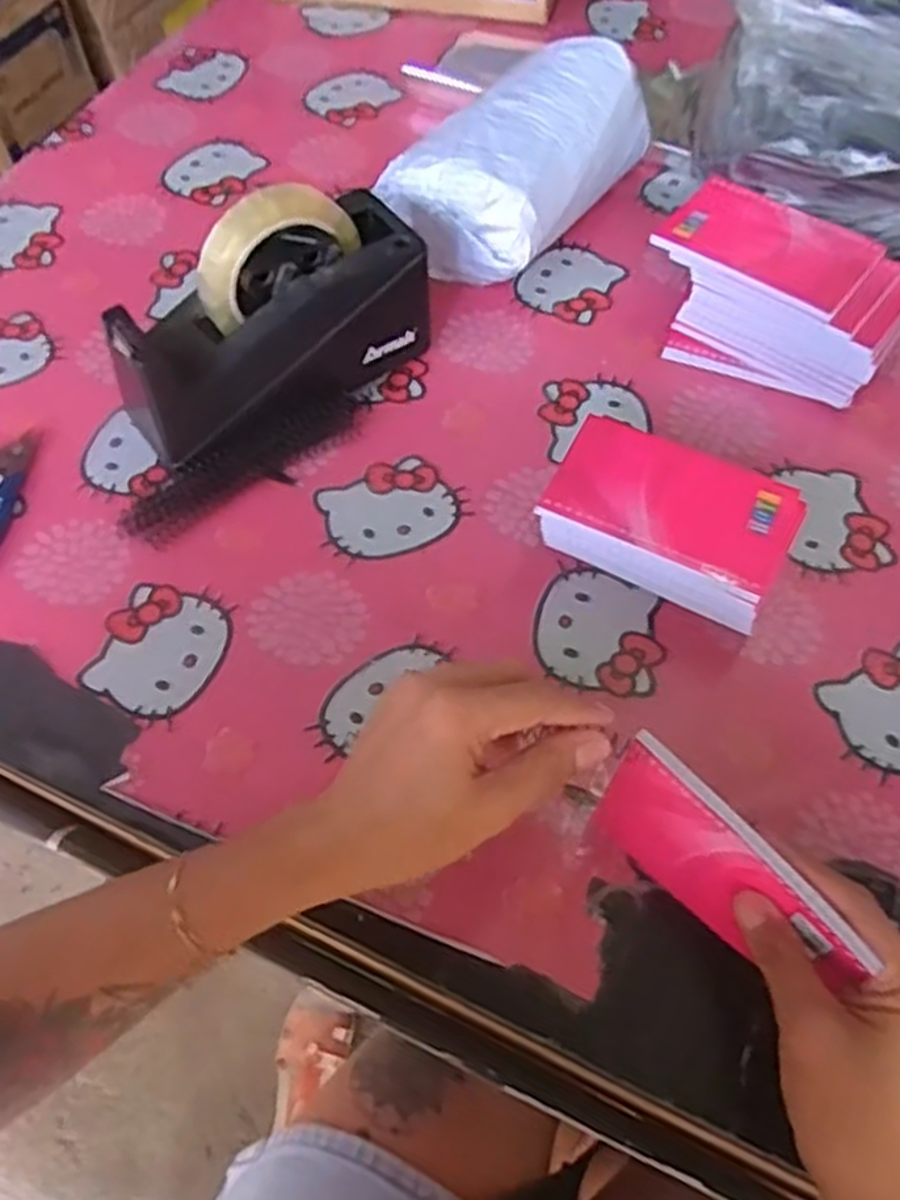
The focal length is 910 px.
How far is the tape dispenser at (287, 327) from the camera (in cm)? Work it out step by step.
Endpoints: (115, 377), (424, 242)
True span ≈ 20.9 cm
Span in the image = √((424 - 115)² + (377 - 242)²) = 337 px
Distance = focal length × true span / span in the image = 910 × 20.9 / 337 = 56.4 cm
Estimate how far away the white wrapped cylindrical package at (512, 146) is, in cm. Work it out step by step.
Endpoints: (416, 233), (634, 68)
True span ≈ 20.0 cm
Span in the image = √((634 - 416)² + (233 - 68)²) = 273 px
Distance = focal length × true span / span in the image = 910 × 20.0 / 273 = 66.7 cm
